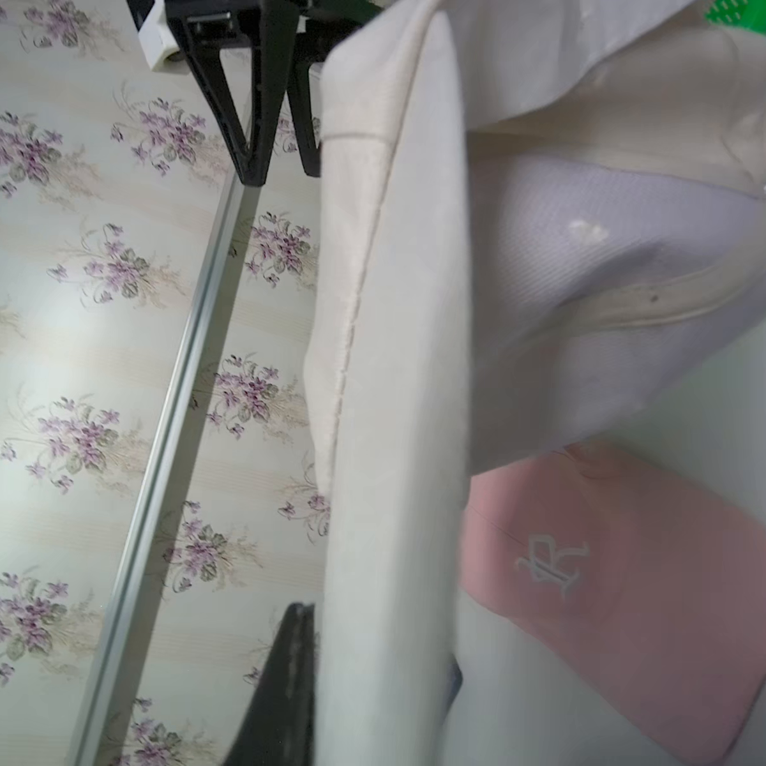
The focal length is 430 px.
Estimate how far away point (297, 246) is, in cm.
71.3
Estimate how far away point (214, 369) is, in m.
0.645
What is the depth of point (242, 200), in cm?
69.6
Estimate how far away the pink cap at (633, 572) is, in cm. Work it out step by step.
True size ≈ 16.2 cm
Opposite edges: (565, 660), (700, 488)
Size in pixels = sqrt((700 - 565)^2 + (660 - 488)^2) = 219 px
Distance from the camera = focal length * true size / size in pixels = 430 * 16.2 / 219 = 31.8 cm
